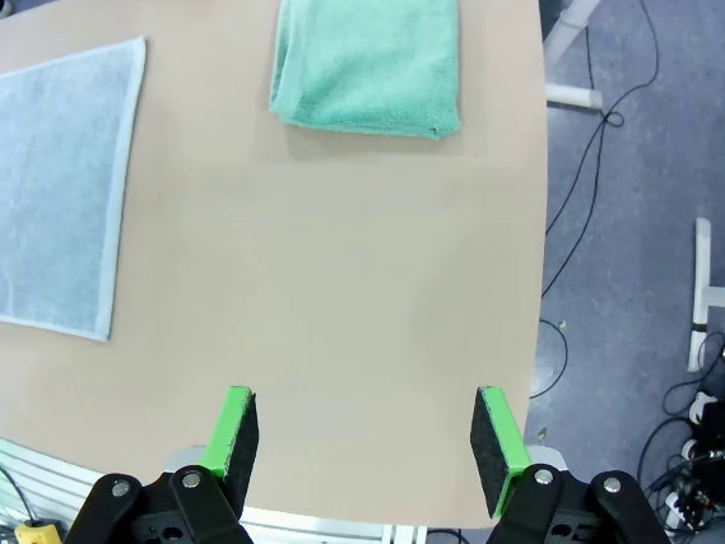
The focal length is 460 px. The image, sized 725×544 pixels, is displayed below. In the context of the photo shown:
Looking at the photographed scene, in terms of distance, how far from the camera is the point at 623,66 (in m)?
1.264

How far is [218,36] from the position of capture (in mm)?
440

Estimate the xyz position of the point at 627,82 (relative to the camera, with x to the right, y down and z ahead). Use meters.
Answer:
(0.878, -0.632, 1.264)

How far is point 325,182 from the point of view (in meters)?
0.430

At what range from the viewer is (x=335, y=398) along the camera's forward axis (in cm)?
42.7

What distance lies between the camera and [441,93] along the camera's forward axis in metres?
0.403

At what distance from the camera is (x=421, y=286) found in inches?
16.67

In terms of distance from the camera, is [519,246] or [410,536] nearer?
[519,246]

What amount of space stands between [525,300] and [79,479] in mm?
702

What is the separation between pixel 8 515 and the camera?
0.602 m

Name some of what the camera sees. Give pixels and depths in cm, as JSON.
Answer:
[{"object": "mint green towel", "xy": [370, 56], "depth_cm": 39.9}, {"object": "pale grey-blue towel", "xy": [43, 185], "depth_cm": 45.0}]

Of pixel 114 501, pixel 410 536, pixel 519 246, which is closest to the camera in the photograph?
pixel 114 501

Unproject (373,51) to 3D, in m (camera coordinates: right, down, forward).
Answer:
(0.012, -0.206, 0.400)

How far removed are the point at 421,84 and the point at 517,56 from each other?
0.385 ft

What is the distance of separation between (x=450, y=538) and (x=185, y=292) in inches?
47.71

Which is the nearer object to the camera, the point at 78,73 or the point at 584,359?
the point at 78,73

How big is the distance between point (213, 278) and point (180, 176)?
0.365ft

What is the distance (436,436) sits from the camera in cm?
42.0
